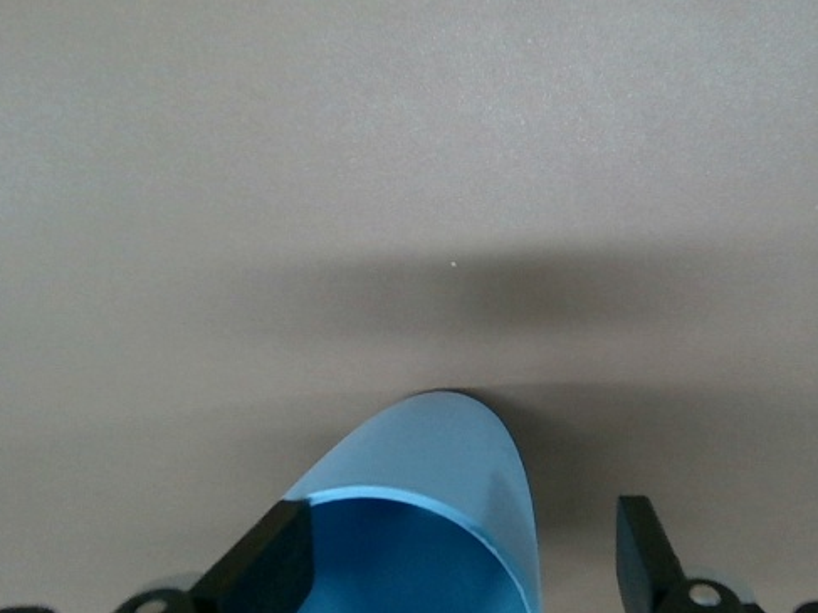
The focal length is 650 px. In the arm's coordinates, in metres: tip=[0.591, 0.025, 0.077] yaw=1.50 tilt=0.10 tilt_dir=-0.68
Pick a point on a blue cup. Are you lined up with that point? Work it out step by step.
Blue cup: at (425, 553)
Going straight down, the gripper lands at: (480, 443)
Gap right in the picture ≈ -0.021 m
Gap up in the picture ≈ -0.045 m
Picture right, in the arm's axes = (cos(yaw), sin(yaw)) = (cos(1.50), sin(1.50)) = (0.071, 0.997)
Picture up, in the arm's axes = (-sin(yaw), cos(yaw)) = (-0.997, 0.071)
Move = gap right * picture right + gap up * picture up = -0.021 * (0.071, 0.997) + (-0.045) * (-0.997, 0.071) = (0.043, -0.024) m
New position = tip + move = (0.591, 0.025) + (0.043, -0.024) = (0.634, 0.001) m
Distance to move = sqrt(0.043^2 + (-0.024)^2) = 0.049 m
Lined up (within 0.02 m)? 0.049 >= 0.02, so no
